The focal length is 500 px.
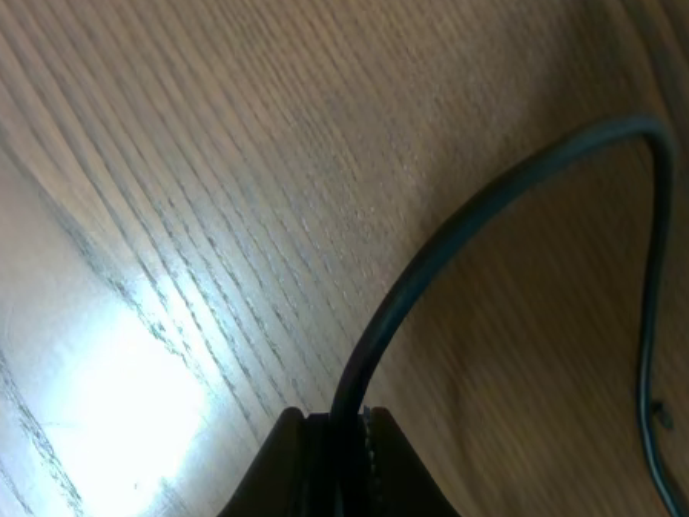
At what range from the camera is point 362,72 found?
169 millimetres

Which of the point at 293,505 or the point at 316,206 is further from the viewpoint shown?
the point at 316,206

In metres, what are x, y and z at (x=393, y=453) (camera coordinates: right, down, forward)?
(0.007, 0.029, 0.074)

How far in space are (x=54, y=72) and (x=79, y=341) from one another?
9.4 centimetres

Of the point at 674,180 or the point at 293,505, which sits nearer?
the point at 293,505

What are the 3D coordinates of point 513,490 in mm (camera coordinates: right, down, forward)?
(62, 86, 183)

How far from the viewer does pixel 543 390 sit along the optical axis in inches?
7.07

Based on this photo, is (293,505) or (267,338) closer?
(293,505)

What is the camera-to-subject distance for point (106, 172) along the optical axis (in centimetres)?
17.2

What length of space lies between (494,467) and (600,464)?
39 millimetres

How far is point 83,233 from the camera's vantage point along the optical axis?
0.570 ft

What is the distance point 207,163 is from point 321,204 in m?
0.042

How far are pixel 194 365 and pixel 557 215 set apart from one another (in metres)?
0.139

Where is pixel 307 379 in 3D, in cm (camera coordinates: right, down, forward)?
(-1.3, 4.4, 17.9)

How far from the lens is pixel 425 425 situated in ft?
0.593

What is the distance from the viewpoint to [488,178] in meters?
0.172

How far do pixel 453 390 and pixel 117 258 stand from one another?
0.422ft

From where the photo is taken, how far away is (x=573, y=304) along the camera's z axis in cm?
17.7

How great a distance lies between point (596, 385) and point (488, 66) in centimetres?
11.9

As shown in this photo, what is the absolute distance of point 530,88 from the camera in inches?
6.67

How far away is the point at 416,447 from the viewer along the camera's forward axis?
18.2 centimetres
